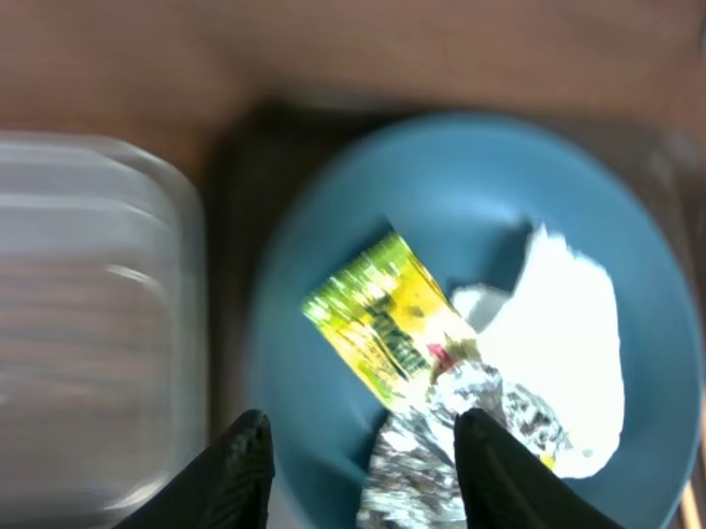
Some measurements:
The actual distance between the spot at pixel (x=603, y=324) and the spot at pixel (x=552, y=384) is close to 4 centimeters.
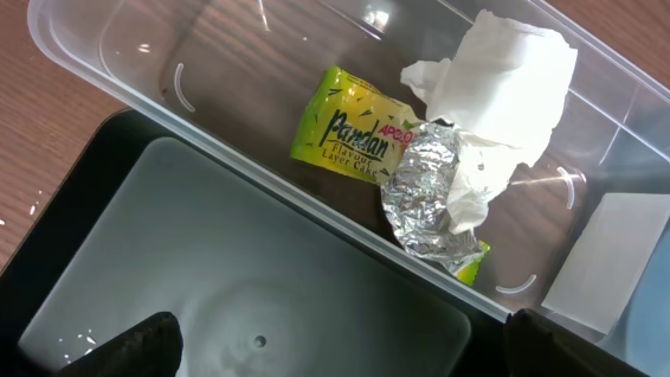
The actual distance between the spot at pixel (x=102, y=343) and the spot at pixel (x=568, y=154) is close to 33 centimeters.
